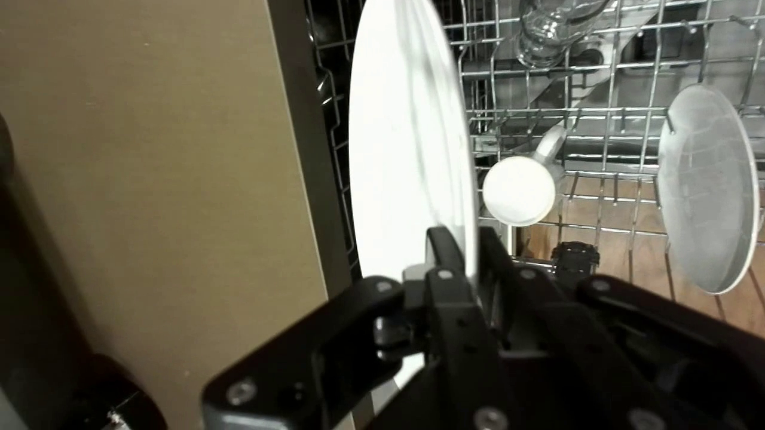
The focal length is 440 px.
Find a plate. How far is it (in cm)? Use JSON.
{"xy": [707, 168], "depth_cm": 43.0}
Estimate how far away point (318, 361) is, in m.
0.093
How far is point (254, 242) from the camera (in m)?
0.403
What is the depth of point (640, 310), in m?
0.110
